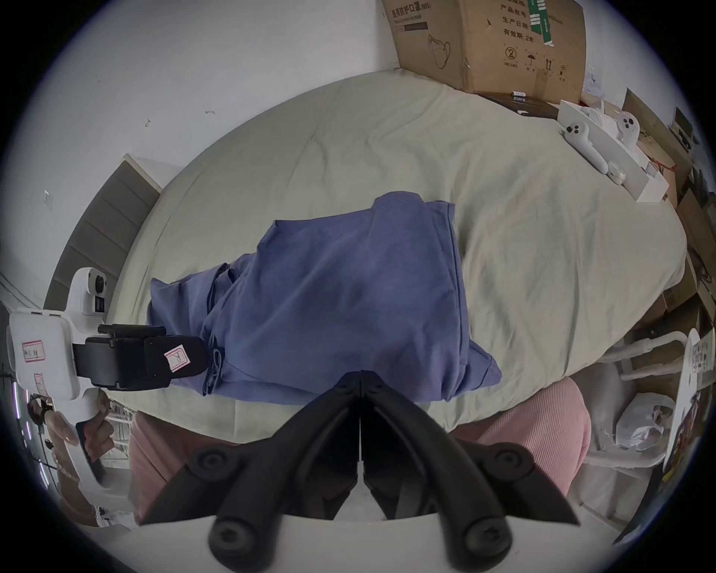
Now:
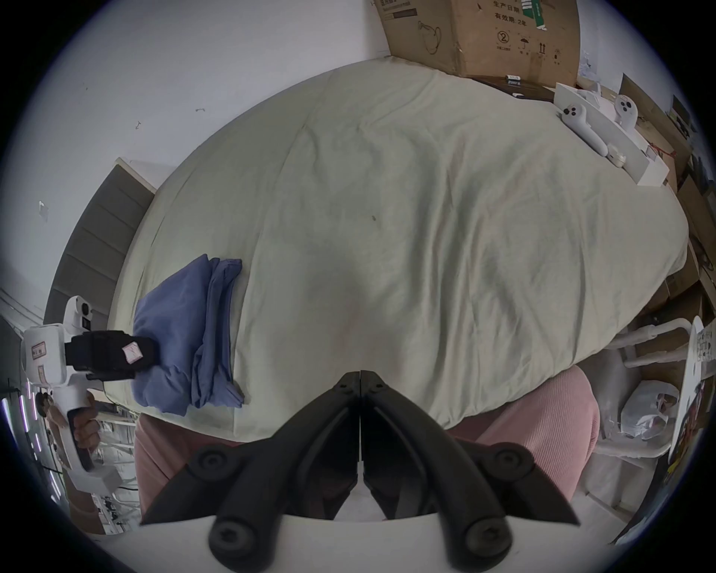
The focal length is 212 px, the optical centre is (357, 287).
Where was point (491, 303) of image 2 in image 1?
[487, 316]
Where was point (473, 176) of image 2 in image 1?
[475, 194]
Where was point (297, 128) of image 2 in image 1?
[306, 138]
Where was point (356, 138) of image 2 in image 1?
[364, 152]
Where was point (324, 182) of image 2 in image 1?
[332, 194]
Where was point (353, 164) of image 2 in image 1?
[361, 177]
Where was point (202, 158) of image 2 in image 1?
[210, 160]
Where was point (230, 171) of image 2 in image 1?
[239, 176]
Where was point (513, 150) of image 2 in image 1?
[515, 170]
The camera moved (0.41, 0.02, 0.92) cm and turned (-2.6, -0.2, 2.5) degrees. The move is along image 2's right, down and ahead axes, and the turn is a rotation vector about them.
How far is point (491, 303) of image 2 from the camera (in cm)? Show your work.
Match in image 1: (487, 316)
Lens distortion: too large to triangulate
Estimated depth: about 13.7 cm
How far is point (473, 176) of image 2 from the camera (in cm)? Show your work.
Match in image 1: (475, 194)
Lens distortion: too large to triangulate
Estimated depth: about 18.3 cm
